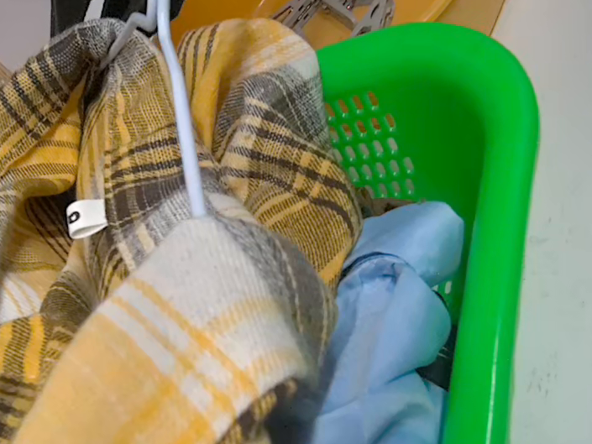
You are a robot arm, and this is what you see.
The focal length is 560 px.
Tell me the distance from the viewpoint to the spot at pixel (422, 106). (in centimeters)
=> Estimated at 23.7 cm.
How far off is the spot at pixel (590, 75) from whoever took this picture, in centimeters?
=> That's 30.4 cm.
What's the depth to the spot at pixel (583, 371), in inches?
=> 9.1 in.
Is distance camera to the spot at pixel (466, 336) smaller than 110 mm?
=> no
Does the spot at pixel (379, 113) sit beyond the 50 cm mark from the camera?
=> no
